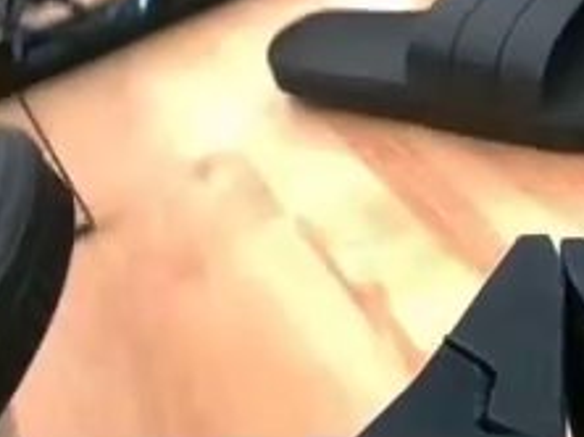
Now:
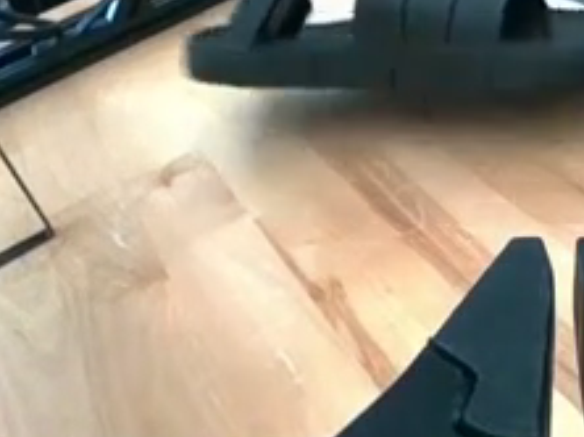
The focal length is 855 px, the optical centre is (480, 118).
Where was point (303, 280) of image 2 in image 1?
[345, 282]
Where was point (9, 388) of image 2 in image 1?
[52, 378]
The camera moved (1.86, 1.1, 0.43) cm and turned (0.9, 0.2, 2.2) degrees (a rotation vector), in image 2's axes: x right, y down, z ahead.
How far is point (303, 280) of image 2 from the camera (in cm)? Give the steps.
Match in image 1: (345, 282)
Lens distortion: small
With the camera's turn undone = (345, 282) rotated by (-0.9, -0.2, -2.2) degrees = (348, 301)
Disparity in x = 348 − 303 = 45 px
Pixels from centre = 348 − 480 = -132 px
Depth = (focal length × move right − pixels from centre × move ahead) ÷ disparity = (855 × 1.86 − (-132) × 0.43) ÷ 45 = (1590.3 − (-56.76)) ÷ 45 = 1647.06 ÷ 45 = 36.6 cm
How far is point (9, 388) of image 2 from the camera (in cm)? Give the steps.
Match in image 1: (52, 378)
Lens distortion: small
With the camera's turn undone = (52, 378) rotated by (-0.9, -0.2, -2.2) degrees = (57, 410)
Disparity in x = 57 − 9 = 48 px
Pixels from centre = 57 − 480 = -423 px
Depth = (focal length × move right − pixels from centre × move ahead) ÷ disparity = (855 × 1.86 − (-423) × 0.43) ÷ 48 = (1590.3 − (-181.89)) ÷ 48 = 1772.19 ÷ 48 = 36.9 cm
